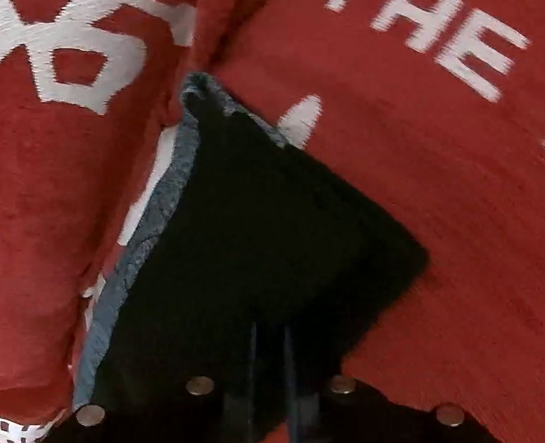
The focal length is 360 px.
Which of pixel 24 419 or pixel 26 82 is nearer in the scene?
pixel 26 82

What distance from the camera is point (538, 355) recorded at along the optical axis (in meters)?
0.088

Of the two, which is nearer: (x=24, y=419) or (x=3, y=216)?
(x=3, y=216)

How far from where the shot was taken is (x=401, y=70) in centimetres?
12.4

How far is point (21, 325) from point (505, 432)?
397 millimetres

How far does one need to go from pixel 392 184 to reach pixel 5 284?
29.8cm

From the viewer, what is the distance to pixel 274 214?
0.150 metres

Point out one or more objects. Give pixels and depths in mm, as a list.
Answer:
- pants [275, 226]: 149 mm

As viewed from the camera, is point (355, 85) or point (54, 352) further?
point (54, 352)

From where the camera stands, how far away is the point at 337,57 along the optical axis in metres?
0.141

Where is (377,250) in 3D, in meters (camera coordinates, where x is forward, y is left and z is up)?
(0.123, -0.038, -0.010)

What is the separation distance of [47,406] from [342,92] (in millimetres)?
643

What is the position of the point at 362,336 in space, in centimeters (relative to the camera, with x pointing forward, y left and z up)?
(12.9, -3.5, -4.4)

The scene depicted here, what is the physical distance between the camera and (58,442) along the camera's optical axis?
0.059m

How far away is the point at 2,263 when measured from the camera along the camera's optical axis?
216mm

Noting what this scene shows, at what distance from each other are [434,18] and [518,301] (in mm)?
111

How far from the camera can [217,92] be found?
0.178 metres

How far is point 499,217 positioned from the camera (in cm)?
10.0
